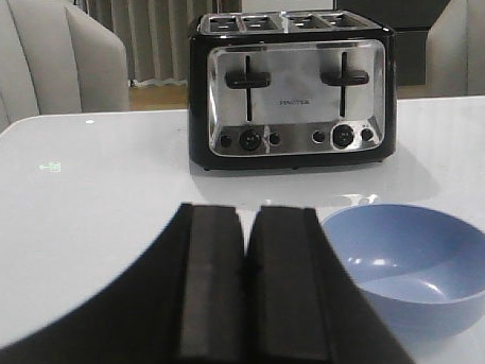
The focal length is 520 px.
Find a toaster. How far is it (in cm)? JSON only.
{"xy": [293, 89], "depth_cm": 62.5}
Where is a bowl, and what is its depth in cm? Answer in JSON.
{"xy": [425, 267], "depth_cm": 43.2}
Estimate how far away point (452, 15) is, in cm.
157.4
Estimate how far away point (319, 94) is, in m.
0.627
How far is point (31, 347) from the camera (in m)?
0.065
